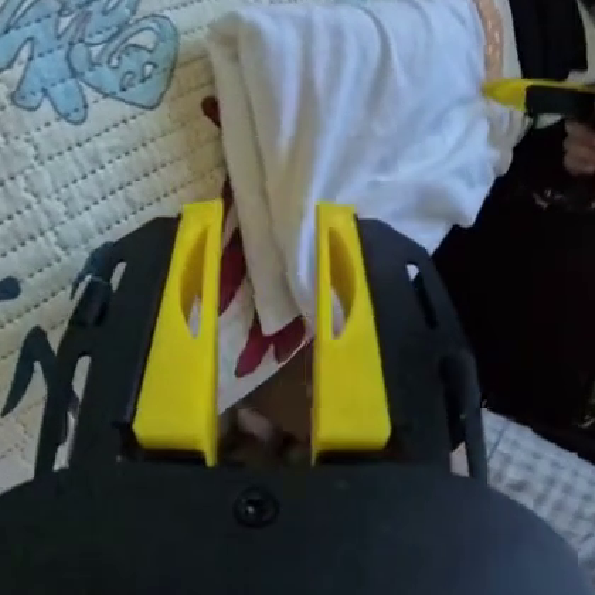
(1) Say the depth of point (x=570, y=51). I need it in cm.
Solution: about 52.7cm
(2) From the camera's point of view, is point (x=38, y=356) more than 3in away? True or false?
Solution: true
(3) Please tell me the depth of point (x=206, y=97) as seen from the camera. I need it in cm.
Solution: about 17.2cm
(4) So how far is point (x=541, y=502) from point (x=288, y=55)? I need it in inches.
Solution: about 15.9in
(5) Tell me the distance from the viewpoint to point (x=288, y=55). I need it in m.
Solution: about 0.151m
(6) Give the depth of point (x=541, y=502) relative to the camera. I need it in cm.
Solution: about 30.7cm
